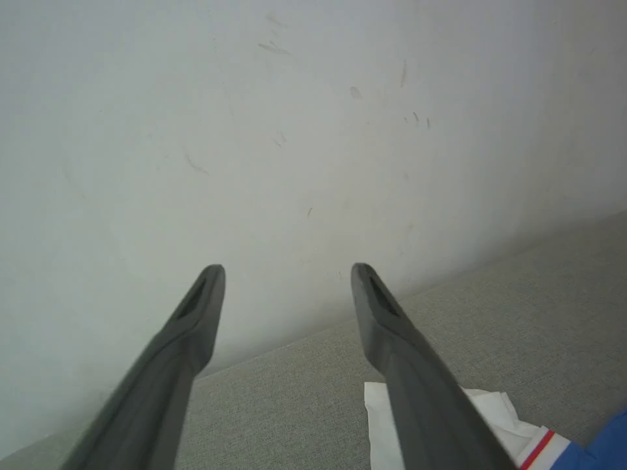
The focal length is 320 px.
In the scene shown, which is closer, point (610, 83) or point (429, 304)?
point (429, 304)

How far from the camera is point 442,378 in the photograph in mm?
65

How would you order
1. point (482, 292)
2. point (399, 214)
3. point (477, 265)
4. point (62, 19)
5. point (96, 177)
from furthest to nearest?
point (477, 265)
point (399, 214)
point (482, 292)
point (96, 177)
point (62, 19)

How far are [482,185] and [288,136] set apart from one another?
12.74 inches

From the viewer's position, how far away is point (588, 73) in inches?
18.62

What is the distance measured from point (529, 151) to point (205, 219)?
1.635 ft

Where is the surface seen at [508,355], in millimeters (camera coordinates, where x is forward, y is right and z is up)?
(329, 203, -125)

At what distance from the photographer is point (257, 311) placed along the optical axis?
1.652ft

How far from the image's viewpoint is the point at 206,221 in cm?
40.5

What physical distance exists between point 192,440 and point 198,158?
304mm

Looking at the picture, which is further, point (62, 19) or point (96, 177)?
point (96, 177)

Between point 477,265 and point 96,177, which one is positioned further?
point 477,265

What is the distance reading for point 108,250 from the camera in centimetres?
38.6

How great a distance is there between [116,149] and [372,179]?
1.030ft

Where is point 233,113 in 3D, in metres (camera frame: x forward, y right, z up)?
(0.355, -0.089, 0.135)

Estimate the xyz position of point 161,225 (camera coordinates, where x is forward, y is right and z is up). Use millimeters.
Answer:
(390, -189, 12)

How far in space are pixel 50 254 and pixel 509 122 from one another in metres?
0.637

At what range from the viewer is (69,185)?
0.339 metres

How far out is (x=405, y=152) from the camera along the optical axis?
0.443 meters

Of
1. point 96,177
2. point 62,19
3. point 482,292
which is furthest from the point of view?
point 482,292

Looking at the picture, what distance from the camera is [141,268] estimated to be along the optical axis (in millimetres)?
410

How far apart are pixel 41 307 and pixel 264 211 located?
12.65 inches

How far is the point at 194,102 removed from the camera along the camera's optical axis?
340 mm
